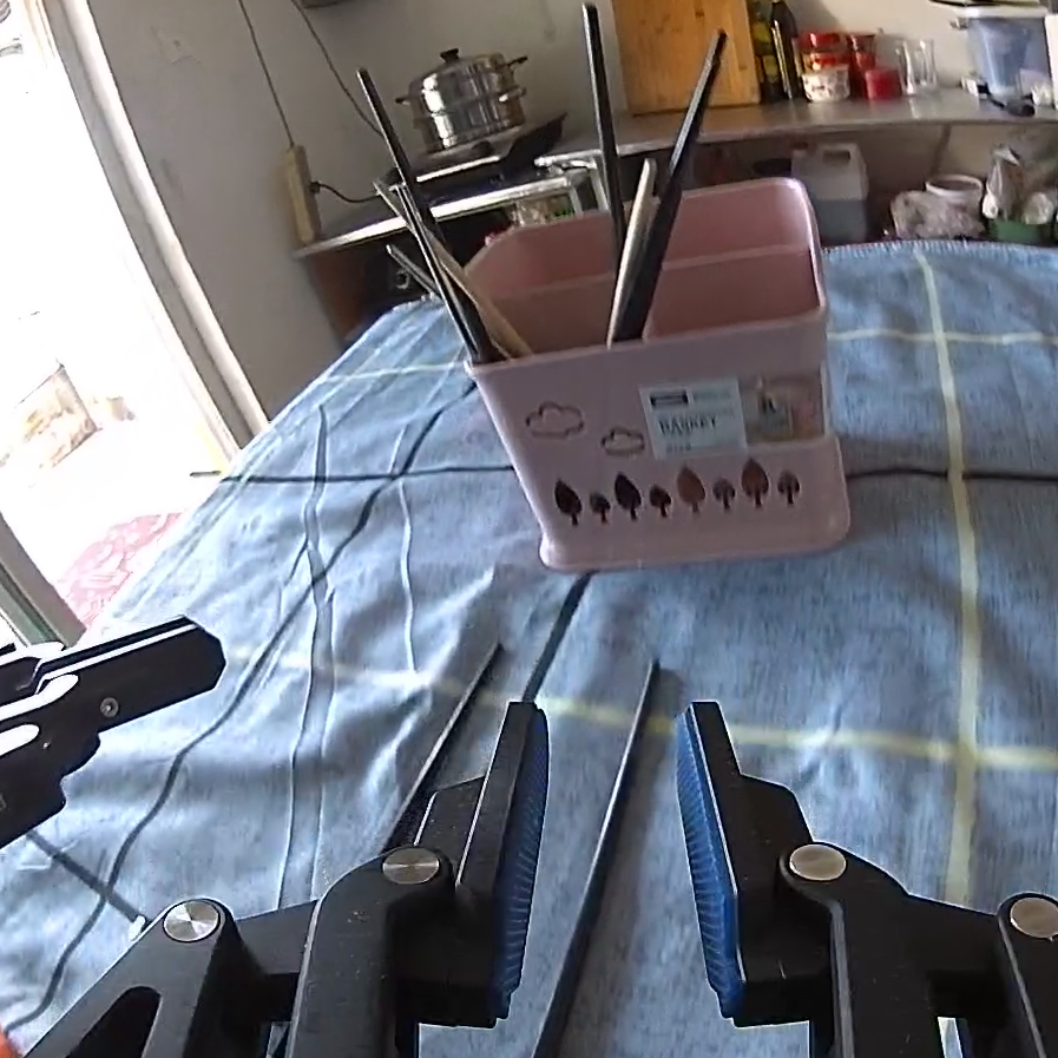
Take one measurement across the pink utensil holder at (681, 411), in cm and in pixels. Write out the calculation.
Real size: about 13.8 cm
Opposite edges: (485, 401), (824, 361)
Size in the image = sqrt((824 - 485)^2 + (401 - 361)^2) = 341 px
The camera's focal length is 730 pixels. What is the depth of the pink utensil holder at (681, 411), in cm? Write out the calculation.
Distance = focal length * real size / size in the image = 730 * 13.8 / 341 = 29.5 cm
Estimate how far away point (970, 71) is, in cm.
117.3
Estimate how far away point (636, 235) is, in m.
0.233
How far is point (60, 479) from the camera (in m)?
2.991
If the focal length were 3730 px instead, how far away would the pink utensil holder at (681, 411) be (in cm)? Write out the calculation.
Distance = focal length * real size / size in the image = 3730 * 13.8 / 341 = 151.0 cm
